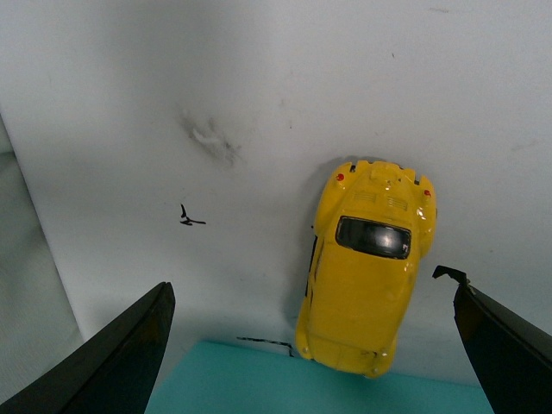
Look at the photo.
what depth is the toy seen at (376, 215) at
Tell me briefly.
From the viewpoint of this photo, the toy seen at (376, 215) is 4.9in away.
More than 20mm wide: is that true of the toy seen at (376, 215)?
Yes.
